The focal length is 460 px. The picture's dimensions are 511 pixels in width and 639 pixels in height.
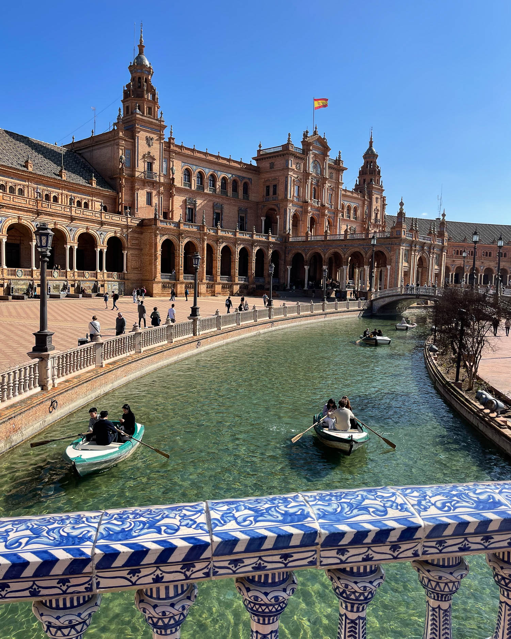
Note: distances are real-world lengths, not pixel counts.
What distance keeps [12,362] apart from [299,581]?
11878 mm

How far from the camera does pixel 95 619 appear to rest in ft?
20.9

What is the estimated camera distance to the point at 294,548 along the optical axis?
1.77 meters

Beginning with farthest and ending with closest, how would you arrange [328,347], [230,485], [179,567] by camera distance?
[328,347]
[230,485]
[179,567]

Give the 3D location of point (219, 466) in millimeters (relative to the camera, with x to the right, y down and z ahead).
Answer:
(-863, 3487, 10898)

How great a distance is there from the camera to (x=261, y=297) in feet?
184

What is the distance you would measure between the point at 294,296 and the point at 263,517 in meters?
58.1

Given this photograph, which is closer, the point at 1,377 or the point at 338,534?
the point at 338,534

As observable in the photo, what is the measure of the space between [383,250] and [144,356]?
142 feet

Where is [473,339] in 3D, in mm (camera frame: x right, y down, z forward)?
(8612, 801, 18188)

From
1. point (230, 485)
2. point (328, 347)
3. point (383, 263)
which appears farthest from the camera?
point (383, 263)

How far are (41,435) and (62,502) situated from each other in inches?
129

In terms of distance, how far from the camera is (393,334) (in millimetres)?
35688

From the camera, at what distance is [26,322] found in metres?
24.5

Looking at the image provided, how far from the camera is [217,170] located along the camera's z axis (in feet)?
206

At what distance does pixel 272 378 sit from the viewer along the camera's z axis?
62.6ft

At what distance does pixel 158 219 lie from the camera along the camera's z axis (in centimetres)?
4794

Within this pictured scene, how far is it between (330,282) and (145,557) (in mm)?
61675

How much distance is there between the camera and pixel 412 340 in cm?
3322

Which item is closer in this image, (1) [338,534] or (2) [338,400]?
(1) [338,534]

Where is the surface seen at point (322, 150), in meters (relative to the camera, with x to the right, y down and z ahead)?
(10.25, -25.69, 69.94)

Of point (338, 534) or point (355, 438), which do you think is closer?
point (338, 534)

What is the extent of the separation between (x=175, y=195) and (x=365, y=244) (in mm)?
24282
